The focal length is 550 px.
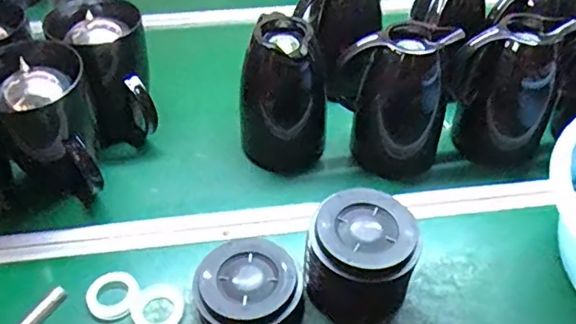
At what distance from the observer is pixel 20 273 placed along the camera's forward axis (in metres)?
0.683

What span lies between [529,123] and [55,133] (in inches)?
26.08

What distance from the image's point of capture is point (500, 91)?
755mm

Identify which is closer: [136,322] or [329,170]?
[136,322]

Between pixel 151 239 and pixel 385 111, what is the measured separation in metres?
0.363

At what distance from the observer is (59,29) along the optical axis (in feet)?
2.637

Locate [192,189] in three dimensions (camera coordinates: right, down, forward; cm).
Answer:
(-14.1, 4.0, 81.4)

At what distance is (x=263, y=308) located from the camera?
1.974 ft

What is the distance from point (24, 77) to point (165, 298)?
324 mm

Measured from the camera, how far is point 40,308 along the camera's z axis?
57.0 cm

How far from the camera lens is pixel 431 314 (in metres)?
0.643

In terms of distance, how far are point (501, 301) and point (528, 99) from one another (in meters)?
0.286

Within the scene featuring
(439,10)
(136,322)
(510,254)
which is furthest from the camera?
(439,10)

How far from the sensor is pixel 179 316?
640mm

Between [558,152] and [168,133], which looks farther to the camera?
[168,133]

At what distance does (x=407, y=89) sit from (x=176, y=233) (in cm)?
36.4

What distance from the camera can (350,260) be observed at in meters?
0.579

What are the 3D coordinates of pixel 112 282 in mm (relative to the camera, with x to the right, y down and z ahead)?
(-212, 145, 668)

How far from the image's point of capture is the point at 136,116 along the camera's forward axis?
0.817 metres

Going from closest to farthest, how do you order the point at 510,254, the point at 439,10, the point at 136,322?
1. the point at 136,322
2. the point at 510,254
3. the point at 439,10

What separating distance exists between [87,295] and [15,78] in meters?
0.284

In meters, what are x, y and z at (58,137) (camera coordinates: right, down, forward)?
(-0.314, -0.033, 0.758)

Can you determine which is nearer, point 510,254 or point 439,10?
point 510,254
